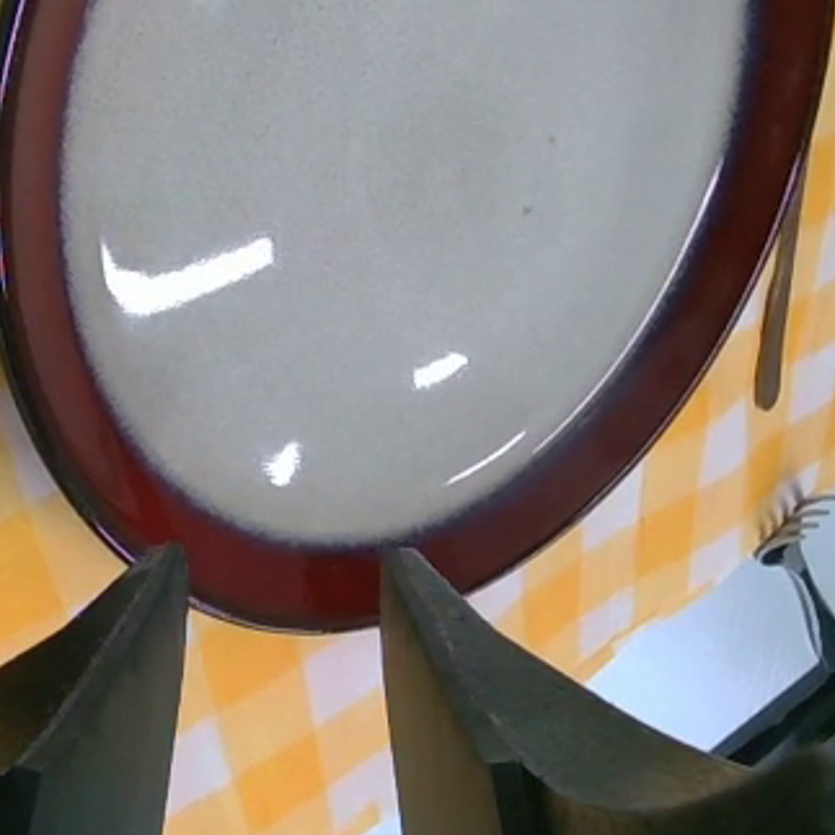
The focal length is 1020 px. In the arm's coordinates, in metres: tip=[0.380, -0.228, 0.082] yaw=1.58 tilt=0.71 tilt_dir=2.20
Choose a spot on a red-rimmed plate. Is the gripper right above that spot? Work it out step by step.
Red-rimmed plate: at (396, 130)
Spot straight below the gripper: (128, 440)
Offset right in the image ≈ 0.059 m
Offset up in the image ≈ 0.048 m
Image right, in the arm's axes = (cos(yaw), sin(yaw)) = (cos(1.58), sin(1.58)) = (-0.009, 1.000)
Image up, in the arm's axes = (-sin(yaw), cos(yaw)) = (-1.000, -0.009)
Move = offset right · image right + offset up · image up = 0.059 · (-0.009, 1.000) + 0.048 · (-1.000, -0.009) = (-0.049, 0.059) m
Goal = tip + move = (0.380, -0.228) + (-0.049, 0.059) = (0.331, -0.169) m
Distance to move = √((-0.049)² + 0.059²) = 0.077 m
Lined up (within 0.02 m)? 0.077 ≥ 0.02, so no
